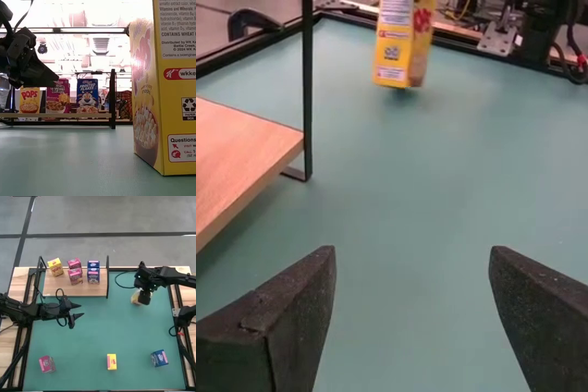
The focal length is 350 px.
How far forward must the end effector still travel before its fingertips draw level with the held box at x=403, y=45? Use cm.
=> 31.4 centimeters
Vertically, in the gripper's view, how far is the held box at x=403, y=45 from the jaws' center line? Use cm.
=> up: 8.2 centimeters
